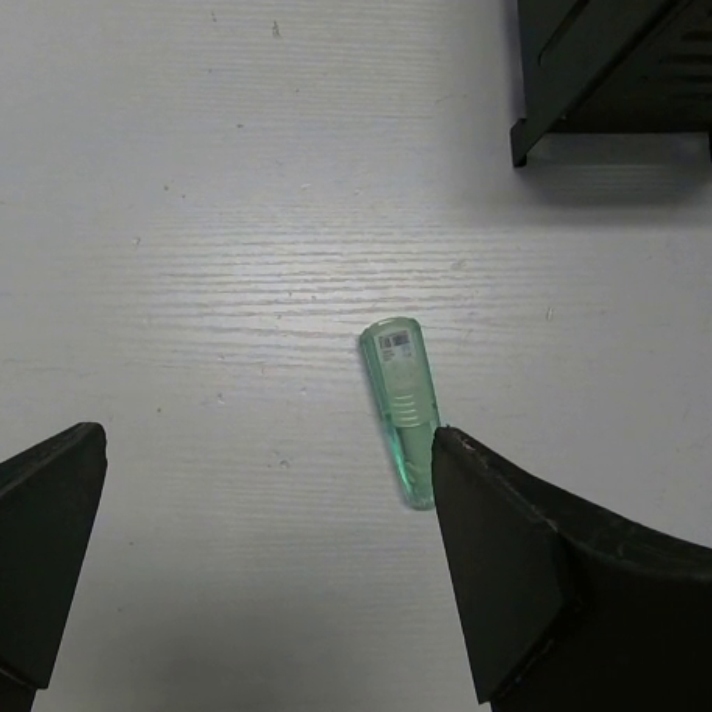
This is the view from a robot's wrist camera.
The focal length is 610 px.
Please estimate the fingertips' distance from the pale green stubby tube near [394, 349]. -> Roughly 5.3 in.
